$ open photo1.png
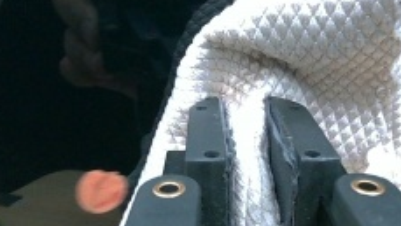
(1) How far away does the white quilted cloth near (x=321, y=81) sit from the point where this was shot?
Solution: 10.6cm.
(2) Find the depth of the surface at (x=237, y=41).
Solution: 10.5cm.
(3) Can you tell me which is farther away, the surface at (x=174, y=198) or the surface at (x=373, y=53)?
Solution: The surface at (x=373, y=53).
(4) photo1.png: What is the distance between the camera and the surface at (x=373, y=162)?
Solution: 10.5cm.
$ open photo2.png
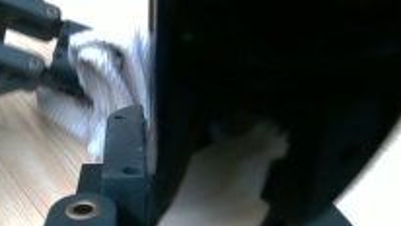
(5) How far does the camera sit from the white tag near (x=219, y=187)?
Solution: 5.8cm.
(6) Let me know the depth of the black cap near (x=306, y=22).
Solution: 4.2cm.
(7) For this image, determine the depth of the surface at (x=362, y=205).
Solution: 20.4cm.
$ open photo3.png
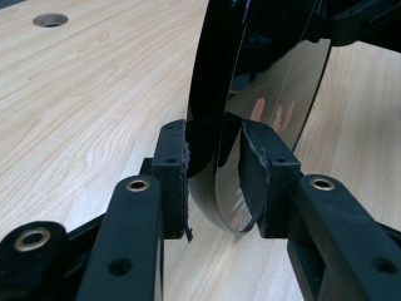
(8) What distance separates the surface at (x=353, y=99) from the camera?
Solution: 33.7cm.
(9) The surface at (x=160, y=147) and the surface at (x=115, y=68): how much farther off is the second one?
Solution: 24.6cm.
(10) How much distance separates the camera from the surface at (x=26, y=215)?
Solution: 19.8cm.
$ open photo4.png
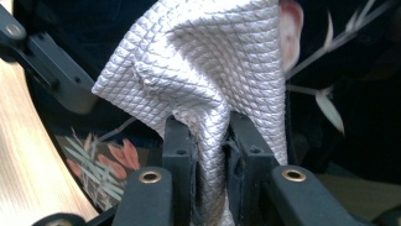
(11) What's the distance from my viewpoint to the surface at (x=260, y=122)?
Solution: 9.4cm.
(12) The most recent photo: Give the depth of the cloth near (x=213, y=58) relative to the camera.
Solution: 8.3cm.
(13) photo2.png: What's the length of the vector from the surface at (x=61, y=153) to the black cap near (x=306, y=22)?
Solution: 21.3cm.
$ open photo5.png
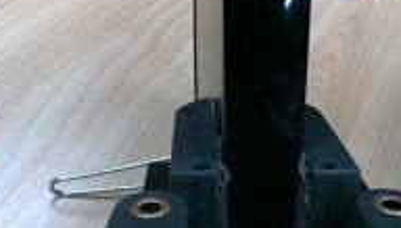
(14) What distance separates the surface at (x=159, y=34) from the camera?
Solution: 33.6cm.
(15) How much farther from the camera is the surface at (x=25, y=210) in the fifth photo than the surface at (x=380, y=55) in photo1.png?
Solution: 11.3cm.
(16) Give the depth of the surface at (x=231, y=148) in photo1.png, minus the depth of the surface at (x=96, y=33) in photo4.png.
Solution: -3.1cm.
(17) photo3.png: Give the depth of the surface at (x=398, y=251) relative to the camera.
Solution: 5.3cm.
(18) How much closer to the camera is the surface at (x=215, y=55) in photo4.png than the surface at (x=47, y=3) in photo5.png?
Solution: 25.3cm.
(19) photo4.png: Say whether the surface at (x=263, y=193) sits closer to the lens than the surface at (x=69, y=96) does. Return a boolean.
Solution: True
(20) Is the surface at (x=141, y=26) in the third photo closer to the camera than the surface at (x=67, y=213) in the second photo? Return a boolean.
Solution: False
